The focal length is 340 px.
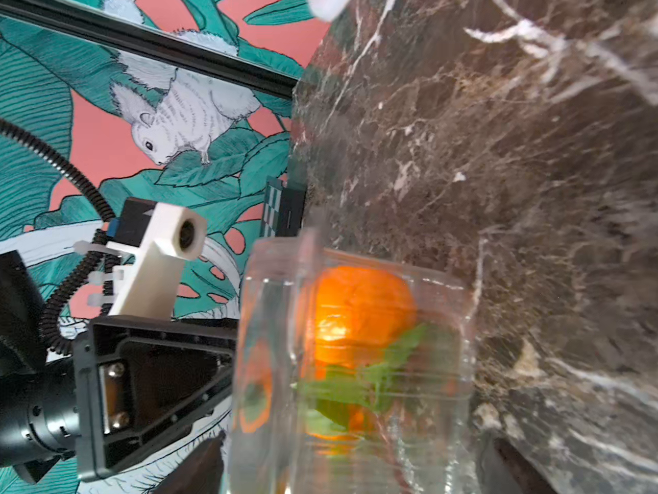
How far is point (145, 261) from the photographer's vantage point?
0.225 metres

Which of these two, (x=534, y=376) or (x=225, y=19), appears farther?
(x=225, y=19)

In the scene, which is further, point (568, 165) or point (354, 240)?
point (354, 240)

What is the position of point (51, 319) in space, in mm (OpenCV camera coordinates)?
(-172, 42, 224)

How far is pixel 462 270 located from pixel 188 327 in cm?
14.6

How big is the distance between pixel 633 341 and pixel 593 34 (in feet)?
0.368

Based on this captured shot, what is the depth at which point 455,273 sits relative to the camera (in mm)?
194

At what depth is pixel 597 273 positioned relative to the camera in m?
0.122

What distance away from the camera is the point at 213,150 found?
64.5cm

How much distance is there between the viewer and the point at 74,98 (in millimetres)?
576

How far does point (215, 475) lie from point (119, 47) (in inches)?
27.34

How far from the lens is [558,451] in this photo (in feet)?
0.417

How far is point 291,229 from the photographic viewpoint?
504 millimetres

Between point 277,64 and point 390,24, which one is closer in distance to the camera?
point 390,24

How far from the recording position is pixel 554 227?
0.460ft

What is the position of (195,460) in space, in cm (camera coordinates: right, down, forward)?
(-3.1, 4.7, 8.2)

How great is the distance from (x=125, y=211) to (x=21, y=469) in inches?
6.49

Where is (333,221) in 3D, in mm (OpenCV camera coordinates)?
(6, -26, 390)

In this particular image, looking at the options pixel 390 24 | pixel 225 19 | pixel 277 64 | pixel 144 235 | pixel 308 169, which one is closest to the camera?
pixel 144 235

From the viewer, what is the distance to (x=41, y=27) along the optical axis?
56.7 centimetres

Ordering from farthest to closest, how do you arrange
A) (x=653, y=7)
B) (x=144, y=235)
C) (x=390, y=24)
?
(x=390, y=24), (x=144, y=235), (x=653, y=7)

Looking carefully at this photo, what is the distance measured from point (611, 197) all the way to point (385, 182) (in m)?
0.176

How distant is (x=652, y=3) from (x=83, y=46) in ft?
2.374
